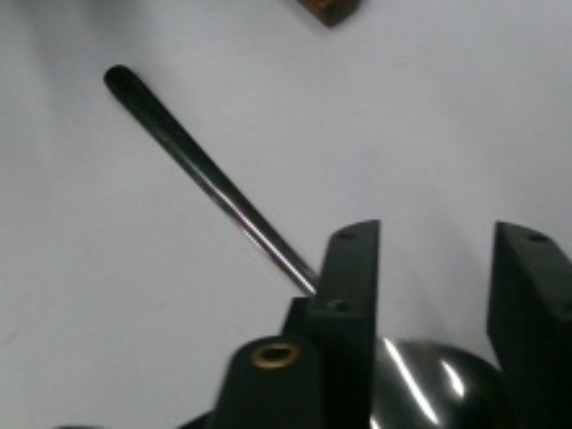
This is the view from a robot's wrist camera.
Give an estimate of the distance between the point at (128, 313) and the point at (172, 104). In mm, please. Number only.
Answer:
71
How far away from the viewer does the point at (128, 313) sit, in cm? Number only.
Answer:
17
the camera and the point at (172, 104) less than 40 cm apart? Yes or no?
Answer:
Yes.
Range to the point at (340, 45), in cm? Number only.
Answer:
18
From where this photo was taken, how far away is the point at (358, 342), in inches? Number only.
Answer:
3
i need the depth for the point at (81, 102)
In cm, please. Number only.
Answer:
21
